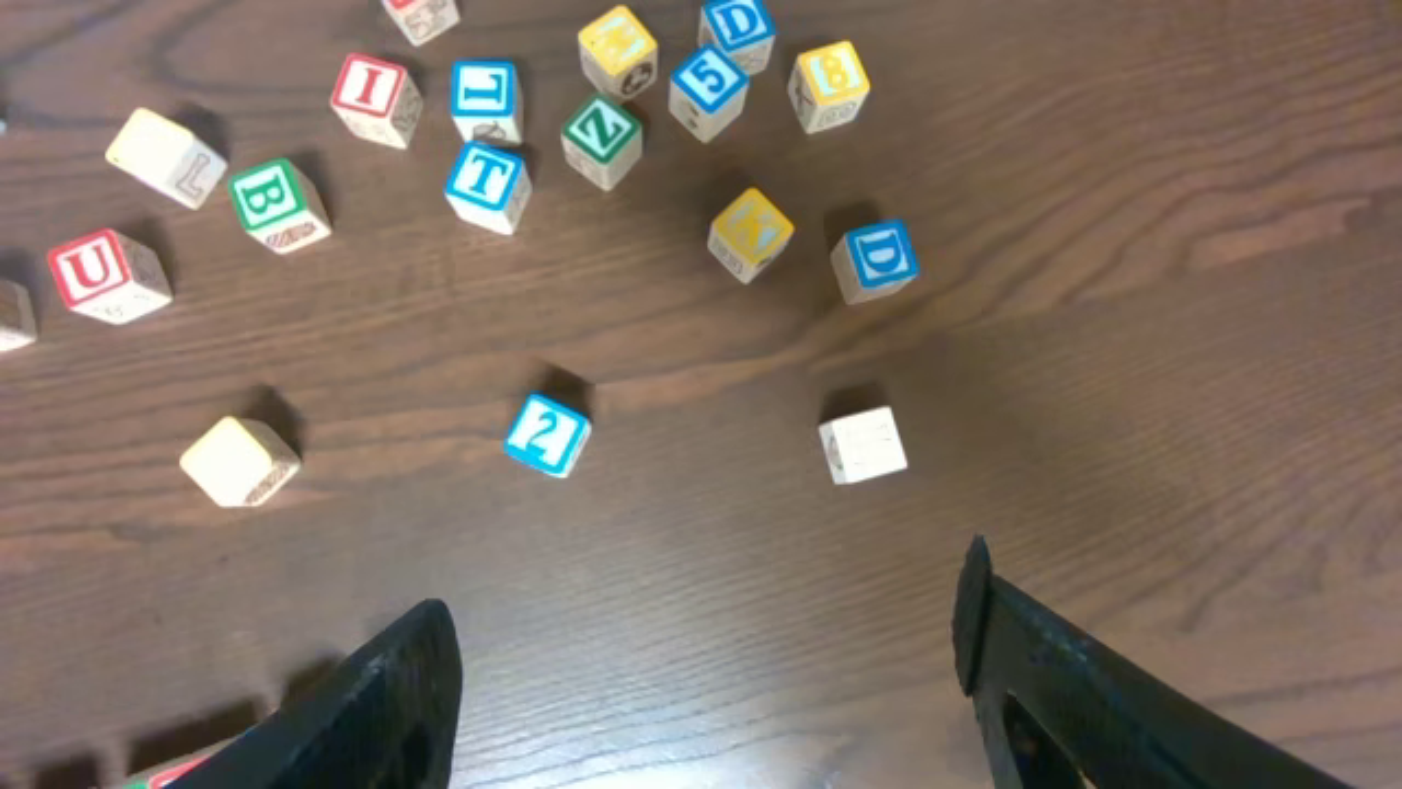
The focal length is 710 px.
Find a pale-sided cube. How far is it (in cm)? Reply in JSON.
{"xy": [158, 152], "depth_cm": 33.2}
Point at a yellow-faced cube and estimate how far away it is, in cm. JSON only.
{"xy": [752, 231], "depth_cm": 34.6}
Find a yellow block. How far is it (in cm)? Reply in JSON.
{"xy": [616, 36], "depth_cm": 35.7}
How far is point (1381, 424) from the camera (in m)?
0.384
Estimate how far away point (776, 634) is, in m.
0.348
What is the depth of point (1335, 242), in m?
0.399
